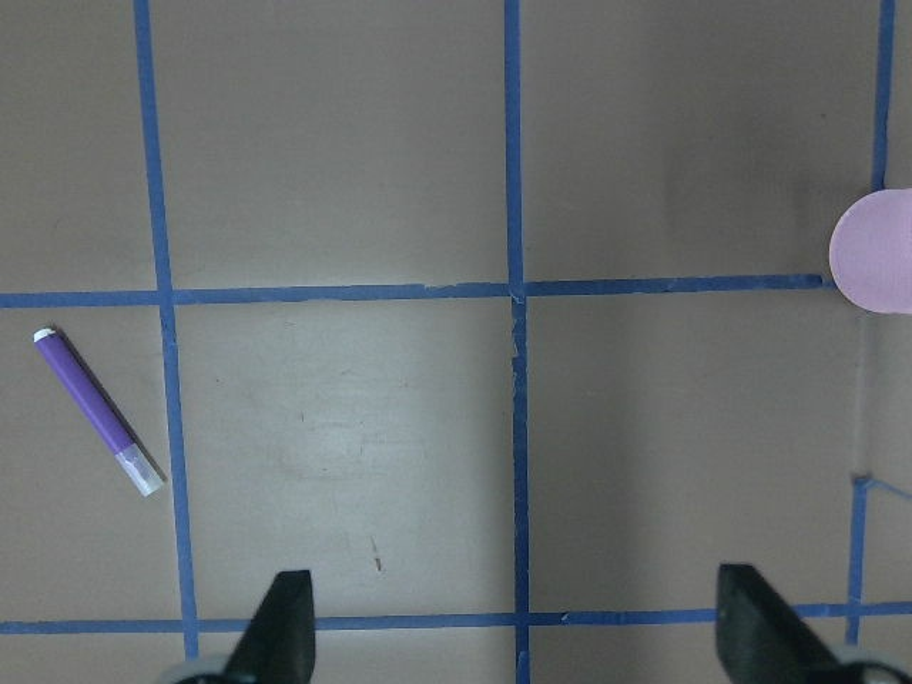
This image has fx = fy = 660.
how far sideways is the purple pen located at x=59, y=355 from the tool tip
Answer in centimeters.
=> 28.8 centimeters left
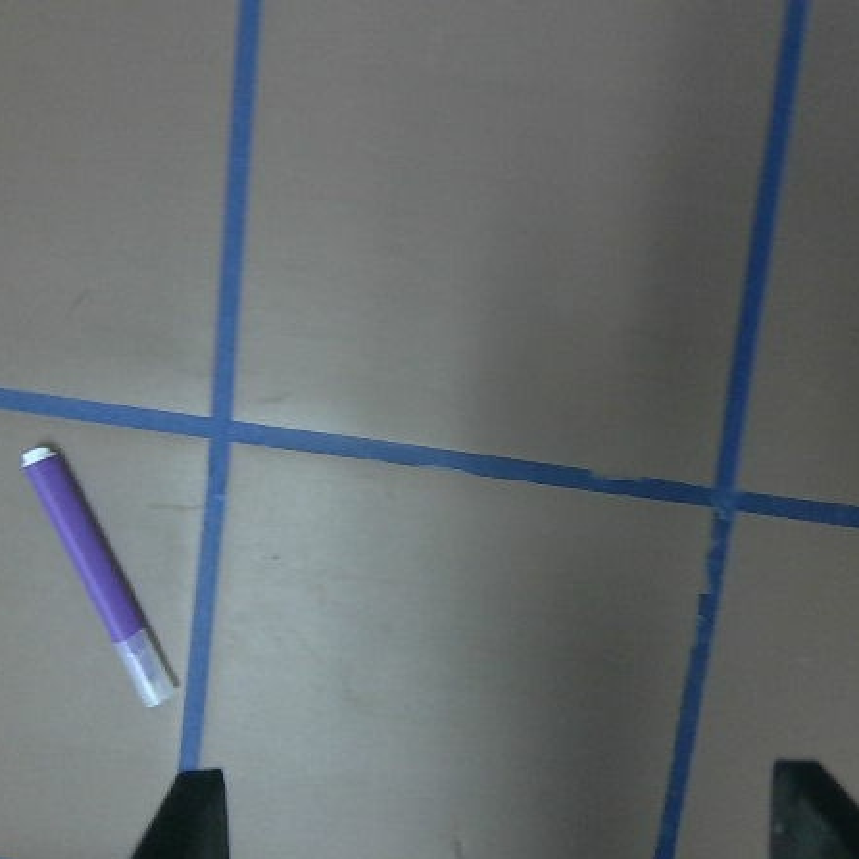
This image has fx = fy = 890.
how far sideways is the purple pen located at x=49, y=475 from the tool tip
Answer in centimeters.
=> 19.0 centimeters left
